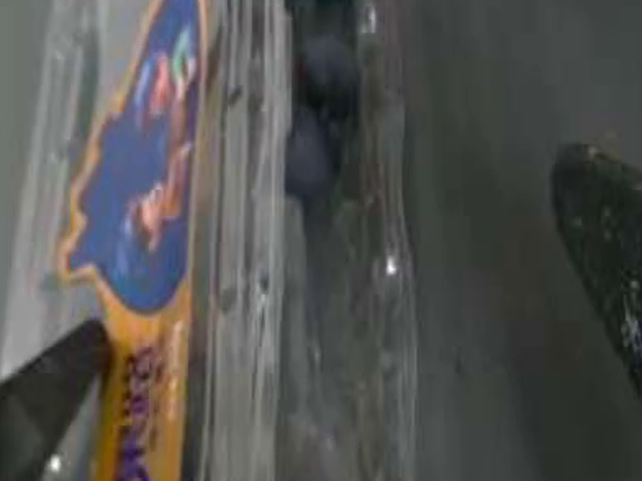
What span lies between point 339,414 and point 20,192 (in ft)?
0.503

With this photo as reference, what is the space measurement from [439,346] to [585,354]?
3.1 cm

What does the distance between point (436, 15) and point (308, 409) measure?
3.76 inches

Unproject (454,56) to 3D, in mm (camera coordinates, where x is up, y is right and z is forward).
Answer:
(39, 36, 231)

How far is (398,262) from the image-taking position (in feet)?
0.699

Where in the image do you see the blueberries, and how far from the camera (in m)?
(321,67), 0.233 m

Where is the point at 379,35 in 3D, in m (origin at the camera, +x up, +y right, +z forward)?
(0.047, 0.017, 0.246)

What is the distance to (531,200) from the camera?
0.206 m

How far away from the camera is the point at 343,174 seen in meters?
0.232

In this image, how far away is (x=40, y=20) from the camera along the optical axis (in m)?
0.332

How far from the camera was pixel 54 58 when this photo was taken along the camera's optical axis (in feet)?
1.032

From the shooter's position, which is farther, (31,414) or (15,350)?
(15,350)

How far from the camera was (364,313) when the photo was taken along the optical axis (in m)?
0.212

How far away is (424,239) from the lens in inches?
8.39

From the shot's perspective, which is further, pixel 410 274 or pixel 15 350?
pixel 15 350

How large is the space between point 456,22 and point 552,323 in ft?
0.249

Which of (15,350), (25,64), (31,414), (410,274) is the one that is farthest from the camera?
(25,64)

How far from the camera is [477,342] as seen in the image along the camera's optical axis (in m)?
0.197
